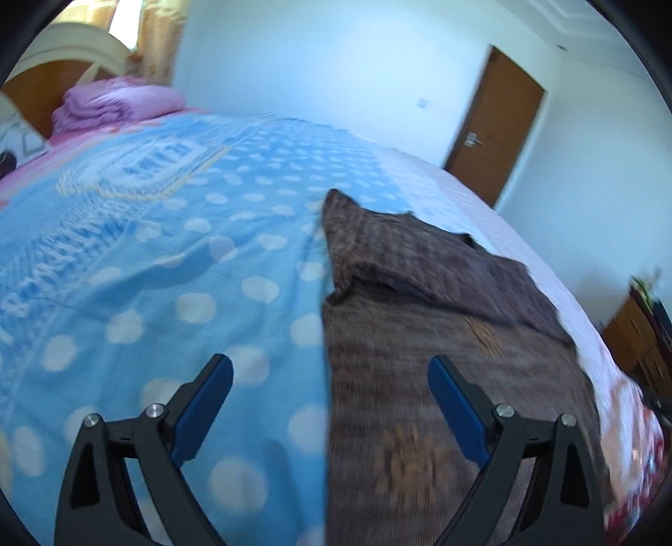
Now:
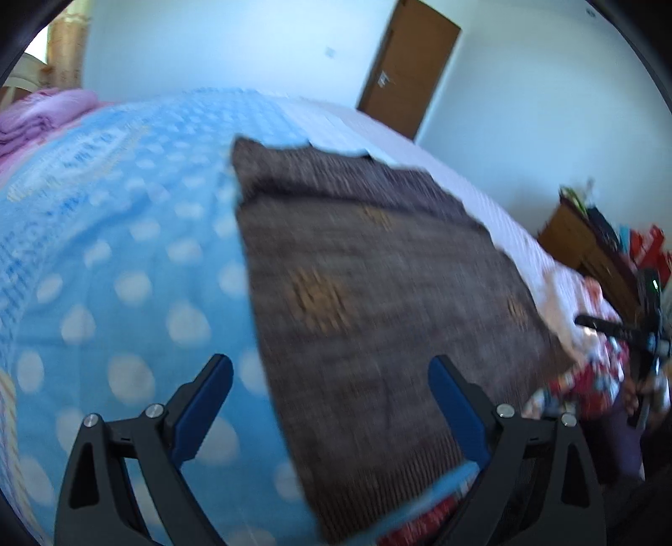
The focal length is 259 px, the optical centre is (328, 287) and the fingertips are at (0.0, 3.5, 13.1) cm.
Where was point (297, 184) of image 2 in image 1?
[402, 278]
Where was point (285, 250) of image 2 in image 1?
[383, 388]
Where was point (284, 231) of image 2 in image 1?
[385, 353]
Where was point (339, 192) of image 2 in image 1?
[448, 298]
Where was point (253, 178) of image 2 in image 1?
[350, 261]
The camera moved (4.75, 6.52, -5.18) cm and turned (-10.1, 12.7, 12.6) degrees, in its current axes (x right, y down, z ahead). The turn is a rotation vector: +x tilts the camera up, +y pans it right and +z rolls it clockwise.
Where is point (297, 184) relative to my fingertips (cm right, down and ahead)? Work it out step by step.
Match in image 1: (402, 278)
Lens distortion: too large to triangulate
Estimated depth ≈ 29.2 cm
Right of the camera ≈ -3.8 cm
Down from the camera ≈ -12.4 cm
From the fingertips = (right, down, depth) − fingertips = (-3.8, -12.4, 29.2) − (0.0, 3.5, 13.1) = (-3.8, -15.9, 16.1) cm
Would closing now pinch that exact spot? no
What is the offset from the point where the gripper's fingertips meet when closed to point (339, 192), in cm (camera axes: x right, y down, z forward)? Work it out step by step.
Match in image 1: (448, 298)
Lens distortion: too large to triangulate
Estimated depth ≈ 32.3 cm
Right of the camera ≈ 1.5 cm
Down from the camera ≈ -12.3 cm
From the fingertips = (right, down, depth) − fingertips = (1.5, -12.3, 32.3) − (0.0, 3.5, 13.1) = (1.5, -15.8, 19.2) cm
Would closing now pinch that exact spot? no
